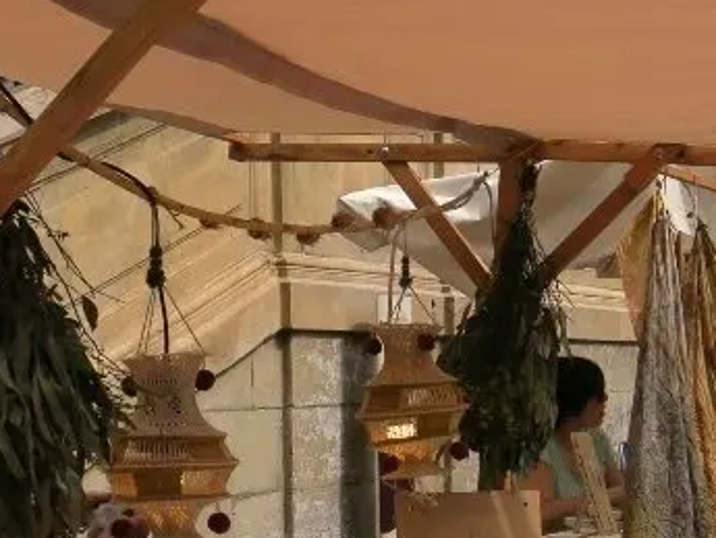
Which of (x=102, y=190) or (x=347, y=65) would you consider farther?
(x=102, y=190)

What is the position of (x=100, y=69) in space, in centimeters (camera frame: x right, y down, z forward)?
(-42, -33, 259)

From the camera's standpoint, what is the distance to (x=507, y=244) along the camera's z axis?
13.5ft

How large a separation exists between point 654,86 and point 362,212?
5.46 ft

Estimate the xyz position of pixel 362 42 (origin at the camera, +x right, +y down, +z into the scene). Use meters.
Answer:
(0.01, -0.45, 3.08)

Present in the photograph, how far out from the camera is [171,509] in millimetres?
3516

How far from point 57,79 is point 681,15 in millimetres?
1895

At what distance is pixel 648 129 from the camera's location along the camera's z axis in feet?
13.2

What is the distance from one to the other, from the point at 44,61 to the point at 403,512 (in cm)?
136

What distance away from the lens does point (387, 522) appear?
8049 mm

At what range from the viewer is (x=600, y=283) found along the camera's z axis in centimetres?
1237

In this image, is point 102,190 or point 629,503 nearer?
point 629,503

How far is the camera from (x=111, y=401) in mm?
3083

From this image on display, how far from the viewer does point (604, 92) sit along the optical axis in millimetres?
3456

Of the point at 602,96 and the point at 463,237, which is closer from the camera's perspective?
the point at 602,96

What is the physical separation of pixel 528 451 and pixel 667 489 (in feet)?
1.65

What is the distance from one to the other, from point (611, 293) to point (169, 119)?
8.47 meters

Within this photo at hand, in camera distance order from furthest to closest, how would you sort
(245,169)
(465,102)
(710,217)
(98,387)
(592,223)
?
(245,169), (710,217), (592,223), (465,102), (98,387)

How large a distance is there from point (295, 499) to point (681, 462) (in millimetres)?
3264

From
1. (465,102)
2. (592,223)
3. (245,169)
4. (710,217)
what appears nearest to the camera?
(465,102)

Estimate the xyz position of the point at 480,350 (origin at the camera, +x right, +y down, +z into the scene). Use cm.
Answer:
(32, 21, 400)

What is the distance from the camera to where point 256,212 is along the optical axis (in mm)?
7426

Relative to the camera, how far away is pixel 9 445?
9.03 feet
